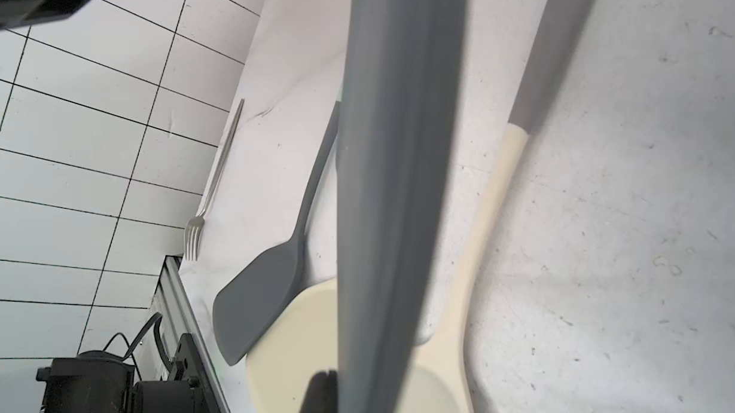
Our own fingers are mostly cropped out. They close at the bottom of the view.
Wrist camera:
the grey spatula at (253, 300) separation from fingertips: 26.3 centimetres
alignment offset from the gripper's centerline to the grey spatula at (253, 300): 7.8 centimetres to the left, 16.0 centimetres down
